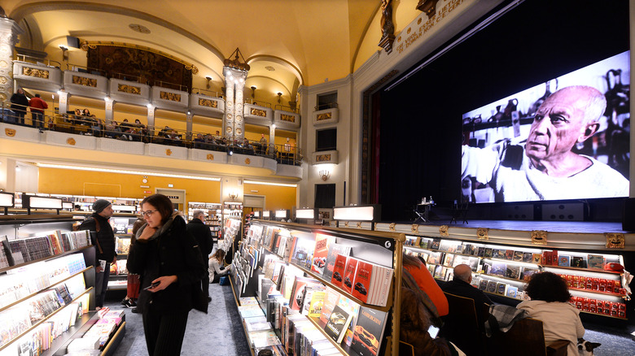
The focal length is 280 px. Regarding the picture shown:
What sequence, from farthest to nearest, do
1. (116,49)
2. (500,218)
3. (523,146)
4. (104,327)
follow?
(116,49) → (500,218) → (523,146) → (104,327)

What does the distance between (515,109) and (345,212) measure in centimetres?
793

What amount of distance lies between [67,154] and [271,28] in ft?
33.4

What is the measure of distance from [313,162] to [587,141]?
1005 cm

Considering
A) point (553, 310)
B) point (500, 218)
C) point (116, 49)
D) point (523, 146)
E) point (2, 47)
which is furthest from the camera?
point (116, 49)

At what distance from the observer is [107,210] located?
3.78 meters

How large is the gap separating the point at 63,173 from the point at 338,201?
42.7ft

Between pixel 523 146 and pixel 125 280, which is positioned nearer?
pixel 125 280

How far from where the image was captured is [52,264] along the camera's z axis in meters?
2.65

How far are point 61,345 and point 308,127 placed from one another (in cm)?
1313

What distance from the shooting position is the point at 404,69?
10008 mm

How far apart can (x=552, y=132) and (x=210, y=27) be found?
46.8 ft

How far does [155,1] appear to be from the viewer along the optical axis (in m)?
12.6

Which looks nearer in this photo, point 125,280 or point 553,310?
point 553,310

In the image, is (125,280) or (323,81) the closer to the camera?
(125,280)

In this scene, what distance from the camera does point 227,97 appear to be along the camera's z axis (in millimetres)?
14992

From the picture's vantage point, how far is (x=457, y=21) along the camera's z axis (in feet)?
23.4

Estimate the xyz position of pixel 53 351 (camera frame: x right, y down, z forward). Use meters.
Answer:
(-2.30, 1.51, 2.47)

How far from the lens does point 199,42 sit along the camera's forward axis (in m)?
14.4

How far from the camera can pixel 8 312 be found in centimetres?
208

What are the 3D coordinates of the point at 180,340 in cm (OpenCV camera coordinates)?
(-95, 113, 197)

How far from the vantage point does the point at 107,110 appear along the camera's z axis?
13.8 m

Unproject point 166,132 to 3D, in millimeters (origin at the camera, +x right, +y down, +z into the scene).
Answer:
(-6439, -1961, 12109)
